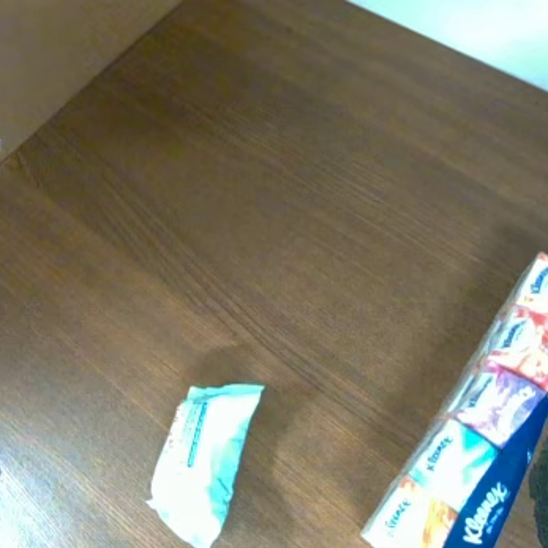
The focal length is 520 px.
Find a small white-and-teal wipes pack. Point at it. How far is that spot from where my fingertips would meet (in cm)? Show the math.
Where the fingertips would meet: pixel (278, 467), depth ≈ 9.5 cm
Small white-and-teal wipes pack: pixel (204, 463), depth ≈ 38.7 cm
Forward = object depth − fingertip depth = 38.7 − 9.5 = 29.2 cm
Right of the fingertips ≈ -5.9 cm
Down from the fingertips ≈ 10.1 cm
Straight-line distance = √(forward² + right² + down²) = √(29.2² + (-5.9)² + 10.1²) = 31.5 cm
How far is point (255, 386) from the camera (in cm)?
40.9
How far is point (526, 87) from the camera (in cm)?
56.5
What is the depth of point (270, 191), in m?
0.534
